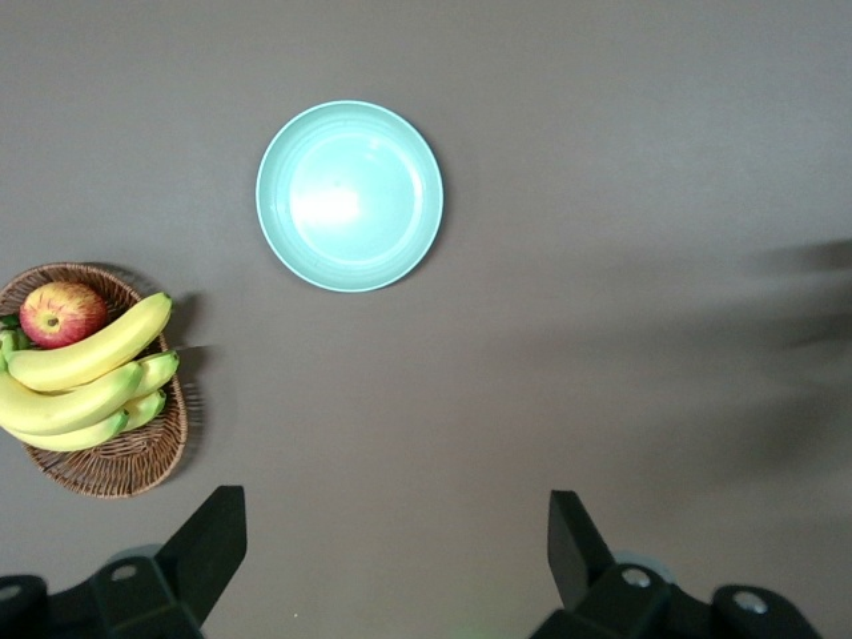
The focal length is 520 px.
Q: how wide would u say the plate @ x=350, y=189 is
Round it. Say it as you would aloud.
A: Eight inches
Q: the depth at the red-yellow apple? Round it. Say it as you would aloud.
A: Twenty-one inches
Q: What's the distance between the brown wicker basket @ x=125, y=466 and the plate @ x=350, y=189? Round it. Say it as you would aloud.
A: Seventeen inches
